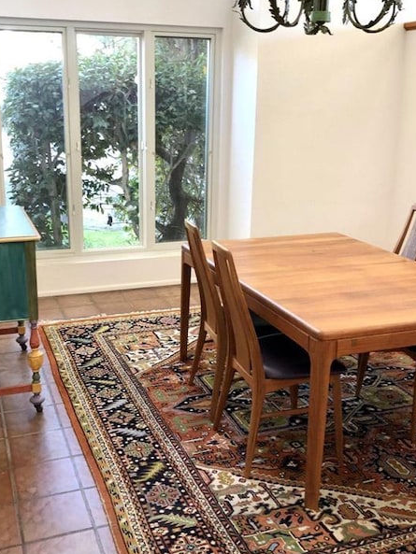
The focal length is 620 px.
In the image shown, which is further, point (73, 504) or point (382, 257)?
point (382, 257)

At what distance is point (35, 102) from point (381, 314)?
3181 mm

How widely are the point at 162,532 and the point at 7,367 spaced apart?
1657 mm

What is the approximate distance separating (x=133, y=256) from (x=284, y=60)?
1.90 metres

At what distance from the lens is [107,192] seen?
485cm

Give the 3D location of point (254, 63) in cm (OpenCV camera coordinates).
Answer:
(34, -155, 448)

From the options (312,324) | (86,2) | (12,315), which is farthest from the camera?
(86,2)

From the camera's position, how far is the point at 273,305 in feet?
7.93

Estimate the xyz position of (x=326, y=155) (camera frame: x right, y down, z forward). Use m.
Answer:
(0.94, -0.96, 4.90)

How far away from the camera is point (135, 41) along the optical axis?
463 cm

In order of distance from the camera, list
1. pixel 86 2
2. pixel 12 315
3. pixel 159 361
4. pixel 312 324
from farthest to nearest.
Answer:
pixel 86 2 → pixel 159 361 → pixel 12 315 → pixel 312 324

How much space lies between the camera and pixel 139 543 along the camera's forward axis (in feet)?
7.08

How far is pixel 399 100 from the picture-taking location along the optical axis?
5.03 m

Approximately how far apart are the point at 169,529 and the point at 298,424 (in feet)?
3.06

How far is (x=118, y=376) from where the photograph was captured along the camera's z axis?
339 centimetres

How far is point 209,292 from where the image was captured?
2.87 metres

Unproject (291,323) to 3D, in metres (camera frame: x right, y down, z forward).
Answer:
(0.31, 0.17, 2.30)

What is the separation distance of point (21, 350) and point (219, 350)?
58.0 inches

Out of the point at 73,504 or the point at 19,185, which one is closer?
the point at 73,504

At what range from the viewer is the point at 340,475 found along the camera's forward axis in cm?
254

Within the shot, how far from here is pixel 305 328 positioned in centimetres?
220

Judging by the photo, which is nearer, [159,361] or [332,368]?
[332,368]

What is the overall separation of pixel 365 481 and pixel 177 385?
1161 millimetres
